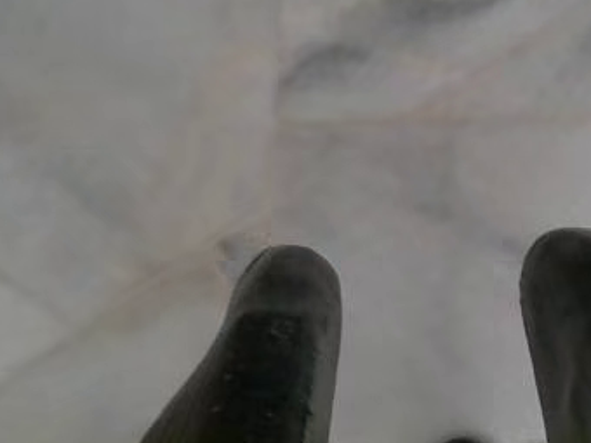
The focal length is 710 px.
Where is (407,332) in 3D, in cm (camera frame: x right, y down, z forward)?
(9.9, 9.8, 61.1)

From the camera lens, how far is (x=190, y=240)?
0.638 m

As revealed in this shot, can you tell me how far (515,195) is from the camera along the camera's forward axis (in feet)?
2.006

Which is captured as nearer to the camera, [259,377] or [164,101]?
[259,377]

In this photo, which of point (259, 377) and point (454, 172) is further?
point (454, 172)

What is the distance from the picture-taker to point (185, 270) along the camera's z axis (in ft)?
2.089

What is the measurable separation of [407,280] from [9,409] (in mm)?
367

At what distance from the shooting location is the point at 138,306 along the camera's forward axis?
64.0 centimetres

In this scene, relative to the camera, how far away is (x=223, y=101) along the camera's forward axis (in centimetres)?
64.2

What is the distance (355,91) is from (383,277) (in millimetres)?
168

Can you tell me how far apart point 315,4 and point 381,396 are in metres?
0.356

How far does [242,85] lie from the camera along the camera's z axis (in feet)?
2.105

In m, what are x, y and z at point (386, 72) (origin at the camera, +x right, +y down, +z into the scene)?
(0.083, -0.135, 0.630)

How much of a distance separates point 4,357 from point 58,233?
0.387 ft

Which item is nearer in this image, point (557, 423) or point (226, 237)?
point (557, 423)

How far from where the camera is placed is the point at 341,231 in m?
0.623

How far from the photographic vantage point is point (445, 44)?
627 mm

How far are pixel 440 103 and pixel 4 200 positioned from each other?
398mm

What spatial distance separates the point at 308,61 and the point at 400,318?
0.802 ft

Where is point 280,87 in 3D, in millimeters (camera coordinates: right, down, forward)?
(-12, -120, 638)

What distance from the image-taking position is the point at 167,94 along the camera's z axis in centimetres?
64.8
